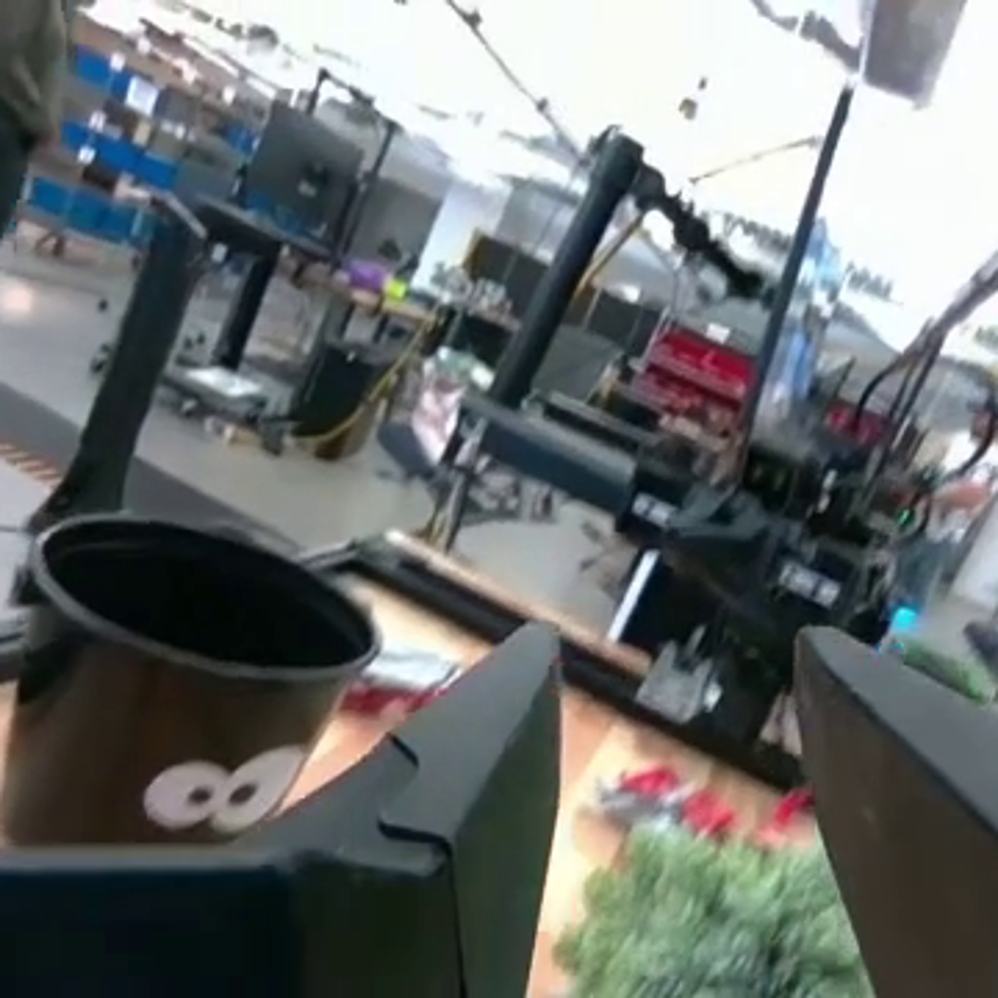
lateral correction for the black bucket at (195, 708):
left
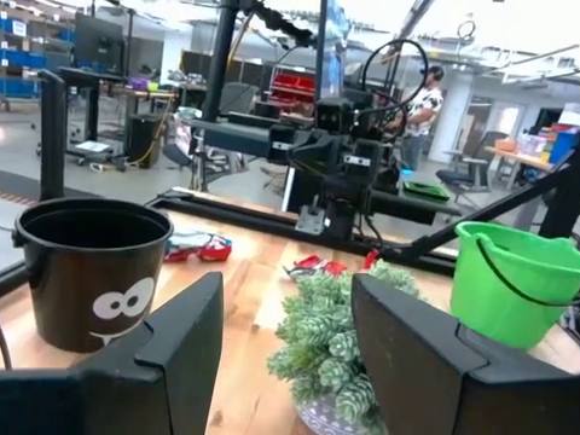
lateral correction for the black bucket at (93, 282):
left
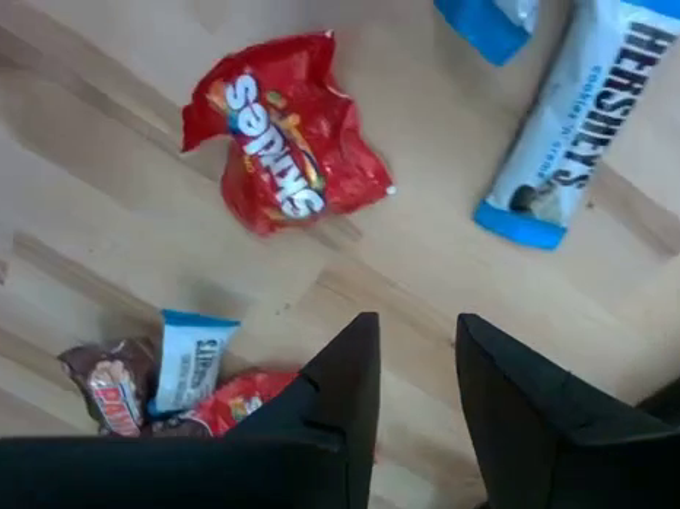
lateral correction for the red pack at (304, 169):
left
